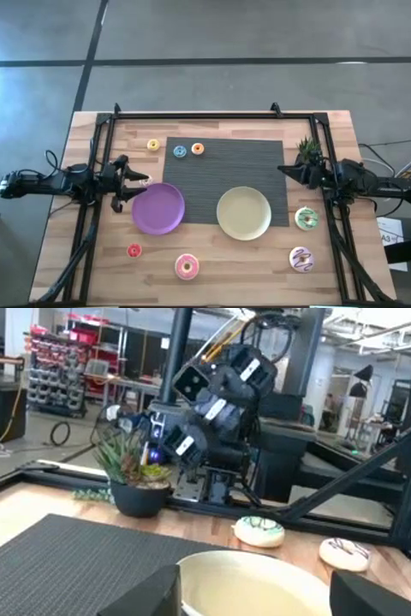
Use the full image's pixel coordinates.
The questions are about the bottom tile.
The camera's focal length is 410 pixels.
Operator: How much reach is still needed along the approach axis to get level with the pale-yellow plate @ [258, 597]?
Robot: 28.7 cm from the fingertips.
